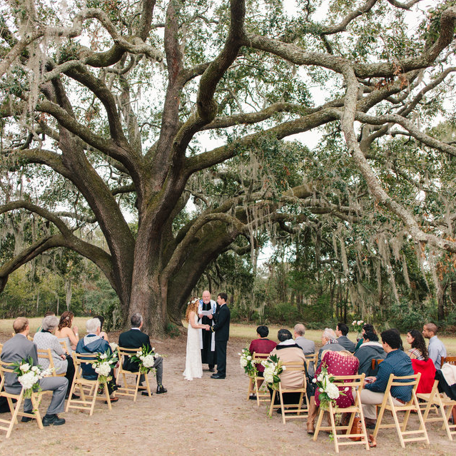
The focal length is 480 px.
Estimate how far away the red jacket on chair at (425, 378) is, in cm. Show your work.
Endpoints: (422, 360), (428, 393)
Physical size ≈ 35.2 cm
Size in pixels = sqrt((428 - 422)^2 + (393 - 360)^2) = 34 px
Distance from the camera = focal length * physical size / size in pixels = 480 * 35.2 / 34 = 496.9 cm
